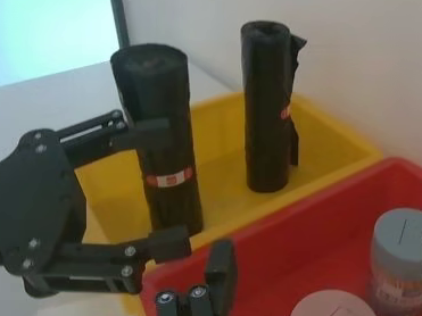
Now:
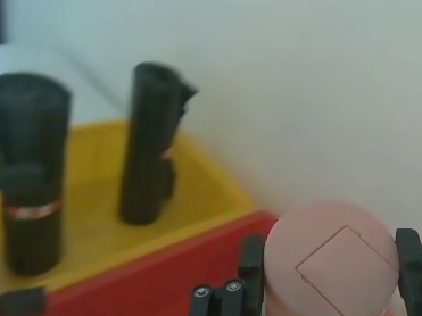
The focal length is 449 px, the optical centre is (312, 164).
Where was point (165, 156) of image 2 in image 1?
[284, 115]
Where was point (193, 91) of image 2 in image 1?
[303, 41]
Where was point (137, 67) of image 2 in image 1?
[243, 27]
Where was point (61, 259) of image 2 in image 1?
[203, 228]
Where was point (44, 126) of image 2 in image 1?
[166, 88]
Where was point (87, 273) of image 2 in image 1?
[225, 230]
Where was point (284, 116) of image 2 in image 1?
[401, 54]
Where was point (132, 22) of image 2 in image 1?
[235, 1]
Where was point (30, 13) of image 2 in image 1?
[149, 23]
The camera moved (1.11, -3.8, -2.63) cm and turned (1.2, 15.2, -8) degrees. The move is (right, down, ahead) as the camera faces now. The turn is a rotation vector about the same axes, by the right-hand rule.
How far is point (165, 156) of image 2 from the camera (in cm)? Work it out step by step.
Match in image 1: (284, 115)
Lens distortion: small
Corrected for the turn = (284, 115) rotated by (-1.2, -15.2, 8) degrees = (167, 110)
Shift in y = 110 - 156 = -46 px
Pixels from centre = 110 - 164 = -54 px
Depth = (focal length · move down - pixels from centre · move ahead) / shift = (449 · (-3.8) - (-54) · (-2.63)) / (-46) = (-1706.2 - 142.02) / (-46) = -1848.22 / (-46) = 40.2 cm
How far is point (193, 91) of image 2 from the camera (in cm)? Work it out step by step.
Match in image 1: (303, 41)
Lens distortion: small
Corrected for the turn = (303, 41) rotated by (-1.2, -15.2, 8) degrees = (199, 38)
Shift in y = 38 - 91 = -53 px
Pixels from centre = 38 - 164 = -126 px
Depth = (focal length · move down - pixels from centre · move ahead) / shift = (449 · (-3.8) - (-126) · (-2.63)) / (-53) = (-1706.2 - 331.38) / (-53) = -2037.58 / (-53) = 38.4 cm
